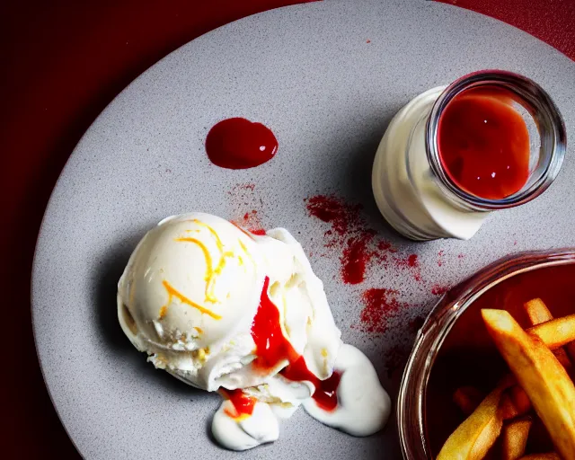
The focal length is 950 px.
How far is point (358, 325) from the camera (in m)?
0.39
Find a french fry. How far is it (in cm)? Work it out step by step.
Location: (545, 316)
Edges: (530, 300), (570, 368)
Apparent size = sqrt((570 - 530)^2 + (368 - 300)^2) = 79 px
Physical size ≈ 2.8 cm
Depth = focal length * physical size / apparent size = 950 * 2.8 / 79 = 33.7 cm
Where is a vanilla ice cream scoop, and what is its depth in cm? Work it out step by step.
Location: (242, 326)
Edges: (139, 243), (374, 431)
Apparent size = sqrt((374 - 139)^2 + (431 - 243)^2) = 301 px
Physical size ≈ 11.4 cm
Depth = focal length * physical size / apparent size = 950 * 11.4 / 301 = 36.0 cm
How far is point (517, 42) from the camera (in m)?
0.39
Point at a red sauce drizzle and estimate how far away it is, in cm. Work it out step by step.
Location: (286, 351)
Edges: (255, 314), (332, 410)
Apparent size = sqrt((332 - 255)^2 + (410 - 314)^2) = 123 px
Physical size ≈ 4.7 cm
Depth = focal length * physical size / apparent size = 950 * 4.7 / 123 = 36.3 cm
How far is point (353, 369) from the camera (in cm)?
38.4
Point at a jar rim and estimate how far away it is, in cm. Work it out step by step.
Location: (545, 123)
Edges: (434, 173), (554, 103)
Apparent size = sqrt((554 - 434)^2 + (173 - 103)^2) = 139 px
Physical size ≈ 4.9 cm
Depth = focal length * physical size / apparent size = 950 * 4.9 / 139 = 33.5 cm
